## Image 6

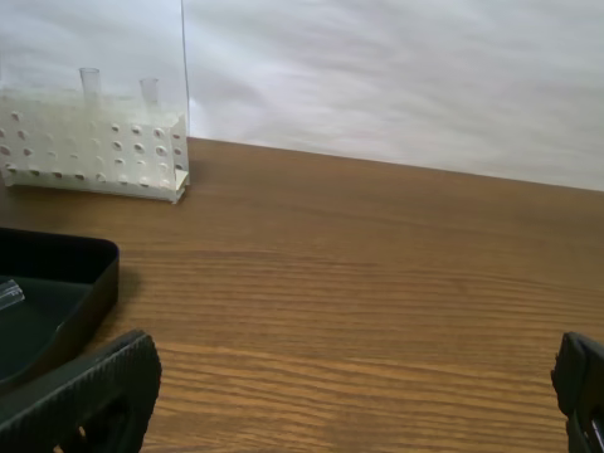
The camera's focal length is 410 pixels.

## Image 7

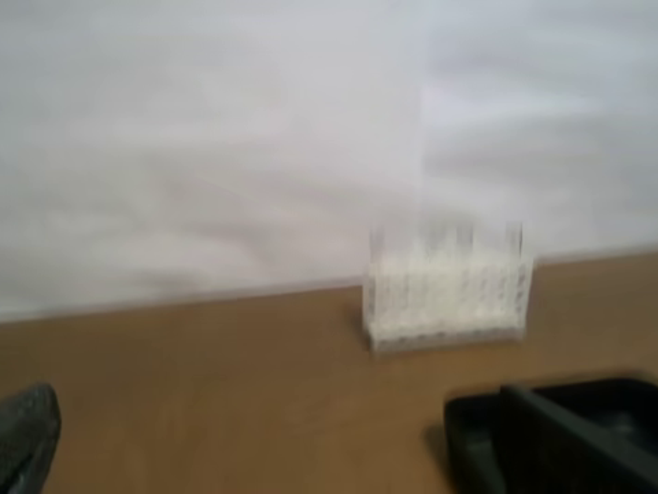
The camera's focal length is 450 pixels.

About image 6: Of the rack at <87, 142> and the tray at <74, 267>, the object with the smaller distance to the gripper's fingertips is the tray.
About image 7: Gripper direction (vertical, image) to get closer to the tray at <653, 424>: down.
